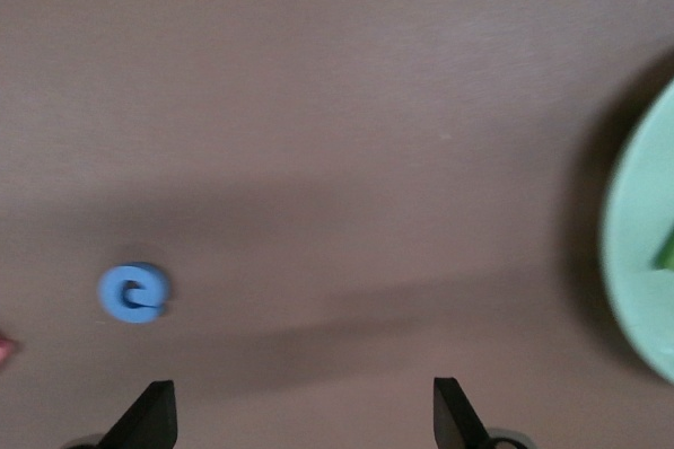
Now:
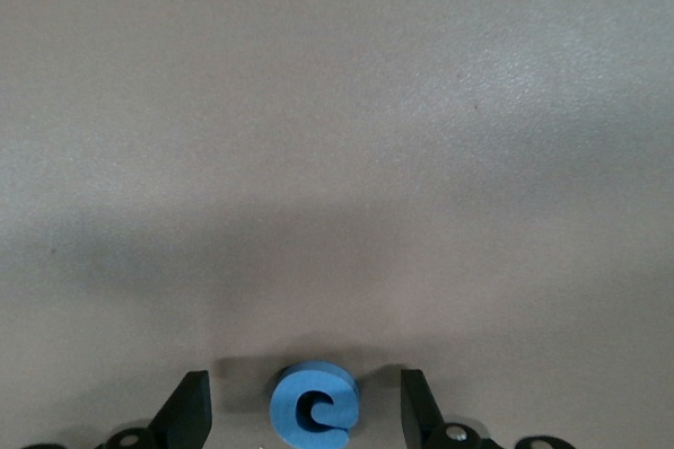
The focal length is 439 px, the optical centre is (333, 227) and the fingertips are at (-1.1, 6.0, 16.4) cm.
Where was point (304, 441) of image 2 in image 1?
[123, 314]
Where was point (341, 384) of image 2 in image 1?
[149, 278]
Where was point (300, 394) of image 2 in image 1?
[119, 281]
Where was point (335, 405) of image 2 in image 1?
[144, 291]
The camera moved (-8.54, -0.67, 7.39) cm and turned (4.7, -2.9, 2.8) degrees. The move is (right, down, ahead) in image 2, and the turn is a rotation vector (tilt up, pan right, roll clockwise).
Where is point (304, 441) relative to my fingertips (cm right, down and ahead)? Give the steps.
In image 1: (123, 314)
Lens distortion: small
With the camera's turn undone = (123, 314) rotated by (-4.7, 2.9, -2.8) degrees = (151, 359)
Disparity in x = 151 − 304 = -153 px
Pixels from centre = 151 − 333 = -182 px
Depth = (focal length × move right − pixels from centre × move ahead) ÷ disparity = (439 × (-8.54) − (-182) × 7.39) ÷ (-153) = (-3749.06 − (-1344.98)) ÷ (-153) = -2404.08 ÷ (-153) = 15.7 cm
Right of the camera = (x − centre x) × depth ÷ focal length = (304 − 333) × 15.7 ÷ 439 = -1.0 cm
Down from the camera = (y − centre y) × depth ÷ focal length = (441 − 227) × 15.7 ÷ 439 = 7.7 cm
From the fingertips = (right, down, depth) − fingertips = (-1.0, 7.7, 15.7) − (-1.1, 6.0, 16.4) = (0.1, 1.7, -0.7) cm
If I closed now, would that point be between the fingertips? maybe
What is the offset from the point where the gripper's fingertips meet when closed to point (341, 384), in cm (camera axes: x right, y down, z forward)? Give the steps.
In image 1: (149, 278)
Lens distortion: small
With the camera's turn undone = (149, 278) rotated by (-4.7, 2.9, -2.8) degrees = (176, 322)
Disparity in x = 176 − 341 = -165 px
Pixels from centre = 176 − 333 = -157 px
Depth = (focal length × move right − pixels from centre × move ahead) ÷ disparity = (439 × (-8.54) − (-157) × 7.39) ÷ (-165) = (-3749.06 − (-1160.23)) ÷ (-165) = -2588.83 ÷ (-165) = 15.7 cm
Right of the camera = (x − centre x) × depth ÷ focal length = (341 − 333) × 15.7 ÷ 439 = 0.3 cm
Down from the camera = (y − centre y) × depth ÷ focal length = (384 − 227) × 15.7 ÷ 439 = 5.6 cm
From the fingertips = (right, down, depth) − fingertips = (0.3, 5.6, 15.7) − (-1.1, 6.0, 16.4) = (1.4, -0.4, -0.7) cm
If I closed now, would that point be between the fingertips? yes
